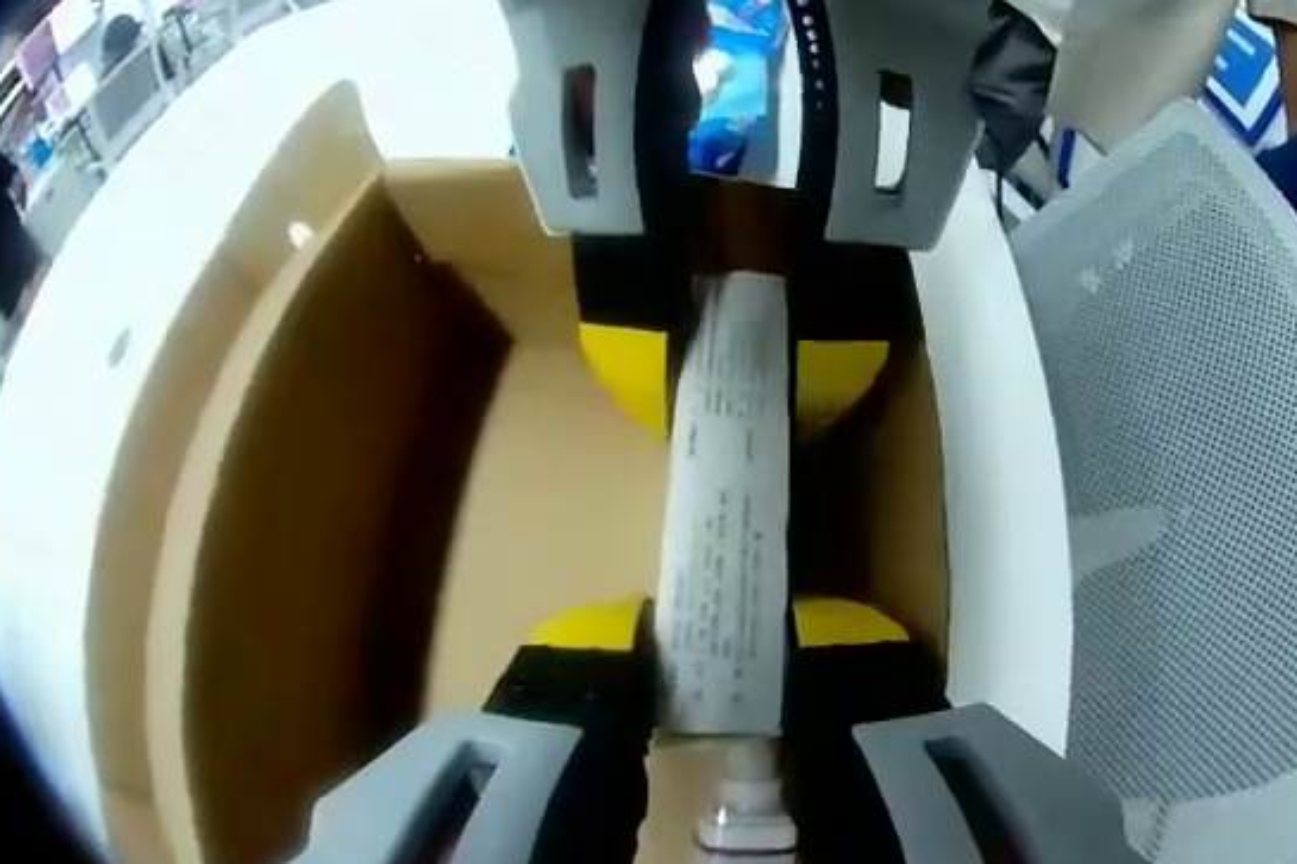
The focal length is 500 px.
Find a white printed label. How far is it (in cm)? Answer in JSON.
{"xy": [724, 586], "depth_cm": 10.2}
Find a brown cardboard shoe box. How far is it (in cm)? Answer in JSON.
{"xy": [405, 479], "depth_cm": 14.3}
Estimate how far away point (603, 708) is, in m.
0.061
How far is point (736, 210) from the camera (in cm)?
12.3
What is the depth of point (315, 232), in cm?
14.2
